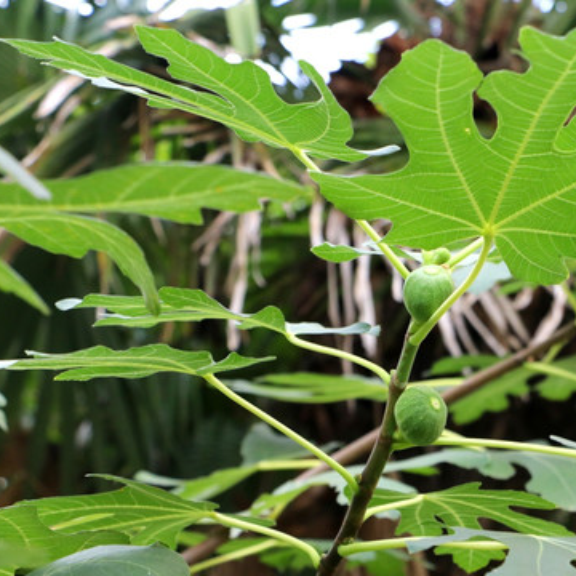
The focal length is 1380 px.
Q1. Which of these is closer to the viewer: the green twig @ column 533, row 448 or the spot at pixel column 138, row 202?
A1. The spot at pixel column 138, row 202 is the nearer one.

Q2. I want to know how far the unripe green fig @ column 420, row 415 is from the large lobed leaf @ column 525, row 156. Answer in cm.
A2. My estimate is 14.0 centimetres.

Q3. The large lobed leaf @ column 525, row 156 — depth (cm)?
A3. Around 67.3 centimetres.

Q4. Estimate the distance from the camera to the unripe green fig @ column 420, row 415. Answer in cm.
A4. The depth is 69.5 centimetres.

